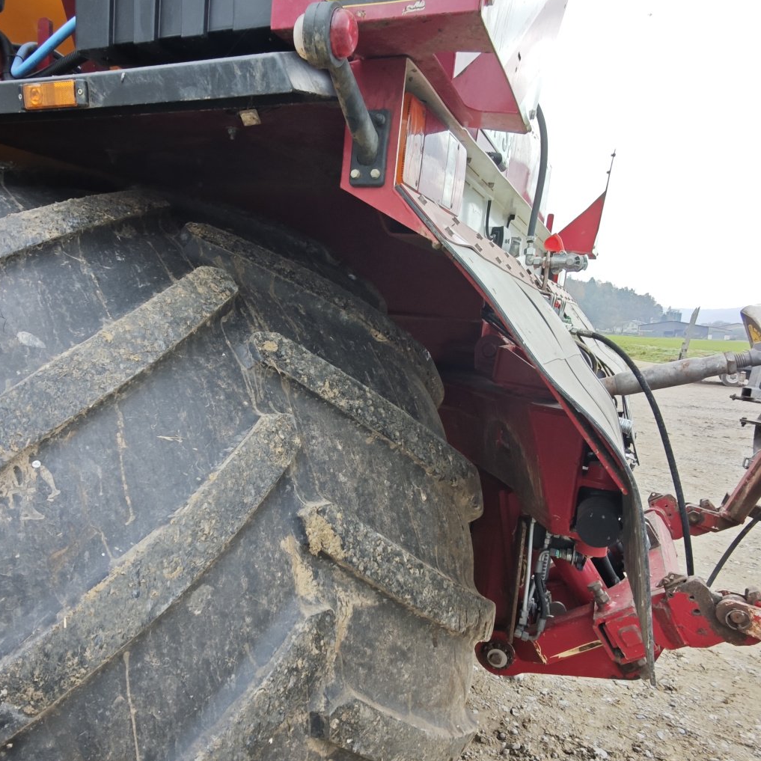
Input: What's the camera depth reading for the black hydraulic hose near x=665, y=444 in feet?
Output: ~7.2 feet.
